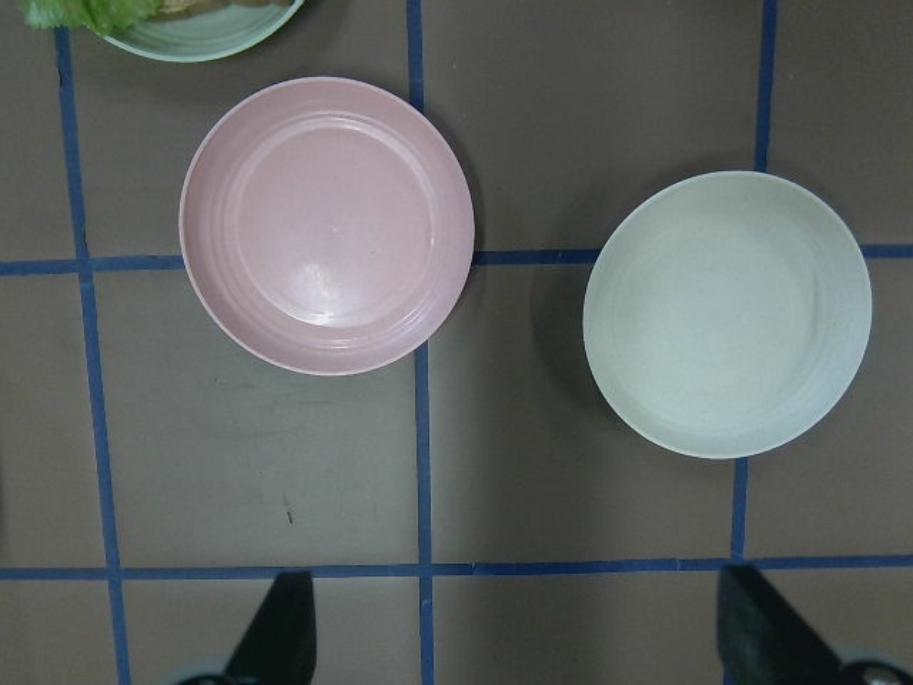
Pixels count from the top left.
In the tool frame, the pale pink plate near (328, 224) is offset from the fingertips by 4.3 in to the left, 4.2 in up and 12.8 in forward.
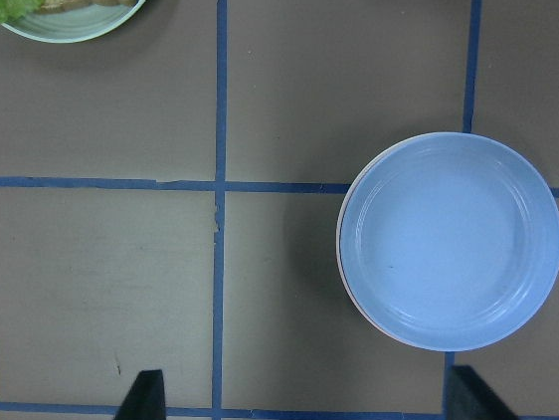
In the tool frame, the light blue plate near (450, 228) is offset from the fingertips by 6.6 in to the right, 0.3 in up and 12.0 in forward.
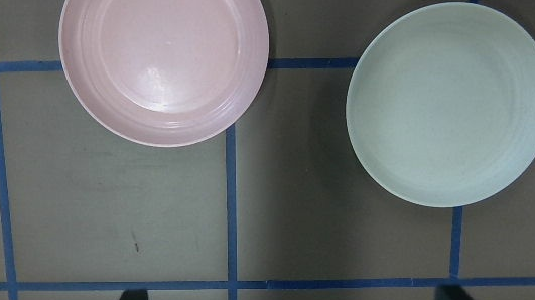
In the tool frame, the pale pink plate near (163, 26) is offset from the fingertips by 4.1 in to the left, 4.9 in up and 12.7 in forward.
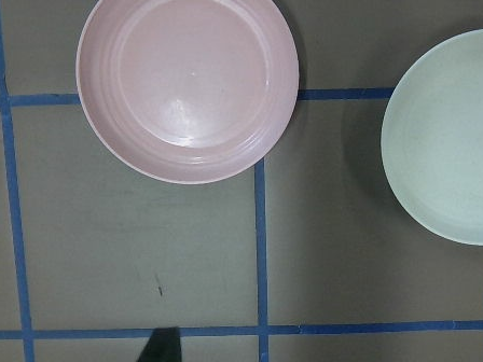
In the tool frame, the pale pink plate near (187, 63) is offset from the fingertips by 4.5 in to the left, 4.3 in up and 12.8 in forward.
